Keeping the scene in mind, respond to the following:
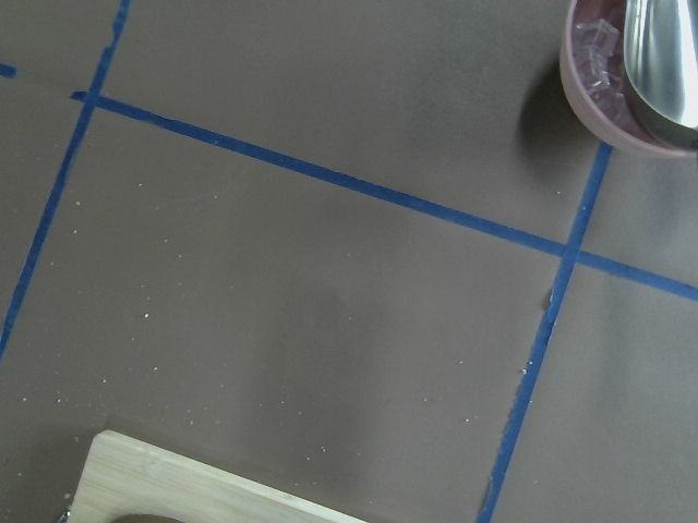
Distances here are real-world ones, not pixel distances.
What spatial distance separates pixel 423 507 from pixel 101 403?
264 mm

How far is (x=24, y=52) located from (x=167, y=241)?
0.21 m

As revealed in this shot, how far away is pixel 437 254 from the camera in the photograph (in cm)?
38.7

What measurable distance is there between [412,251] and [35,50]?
35.8 cm

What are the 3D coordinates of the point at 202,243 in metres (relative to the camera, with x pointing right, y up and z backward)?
(-0.118, 0.013, -0.403)

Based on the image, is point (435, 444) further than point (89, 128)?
No

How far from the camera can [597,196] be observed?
0.38 m

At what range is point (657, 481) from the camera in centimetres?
36.5

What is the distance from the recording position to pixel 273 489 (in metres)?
0.39

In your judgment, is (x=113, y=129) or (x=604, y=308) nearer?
(x=604, y=308)

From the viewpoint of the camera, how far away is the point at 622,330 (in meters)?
0.37

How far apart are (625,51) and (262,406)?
0.35 meters

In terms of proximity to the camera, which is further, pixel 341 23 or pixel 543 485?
pixel 341 23

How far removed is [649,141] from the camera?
0.31 metres

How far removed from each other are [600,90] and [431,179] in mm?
128

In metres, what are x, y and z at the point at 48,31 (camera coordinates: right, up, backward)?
(-0.254, 0.193, -0.423)

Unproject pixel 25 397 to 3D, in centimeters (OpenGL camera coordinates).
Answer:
(-26.4, -11.2, -40.8)

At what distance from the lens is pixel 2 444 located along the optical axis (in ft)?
1.33

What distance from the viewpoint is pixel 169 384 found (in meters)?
0.40

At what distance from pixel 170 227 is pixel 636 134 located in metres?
0.34

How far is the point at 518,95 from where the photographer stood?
388 mm
